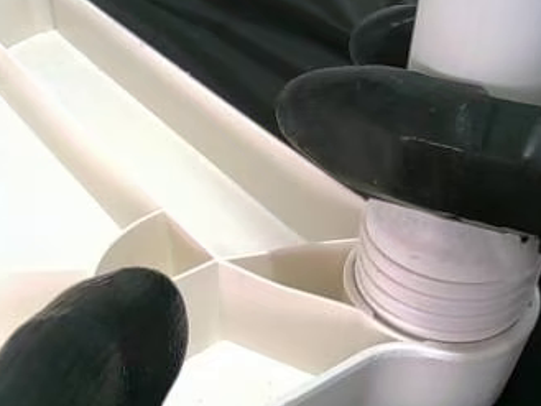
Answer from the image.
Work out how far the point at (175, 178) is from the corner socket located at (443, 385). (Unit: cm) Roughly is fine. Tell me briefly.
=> 12 cm
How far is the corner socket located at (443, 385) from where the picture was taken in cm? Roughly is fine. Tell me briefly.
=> Depth: 17 cm.
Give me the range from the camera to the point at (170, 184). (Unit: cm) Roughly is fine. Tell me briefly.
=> Its depth is about 24 cm.
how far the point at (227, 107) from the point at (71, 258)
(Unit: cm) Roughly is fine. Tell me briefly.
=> That's roughly 7 cm.
